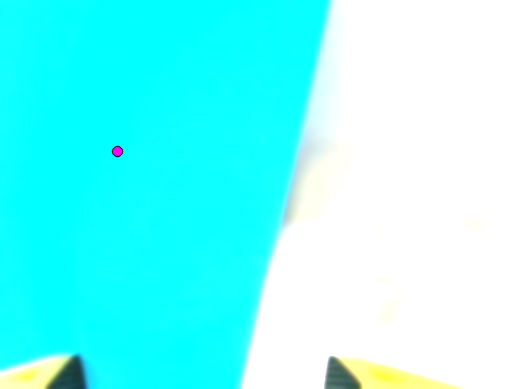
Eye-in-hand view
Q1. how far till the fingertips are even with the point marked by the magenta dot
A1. 1.7 centimeters

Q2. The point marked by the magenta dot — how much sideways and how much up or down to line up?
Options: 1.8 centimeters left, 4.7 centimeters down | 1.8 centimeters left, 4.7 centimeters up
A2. 1.8 centimeters left, 4.7 centimeters up

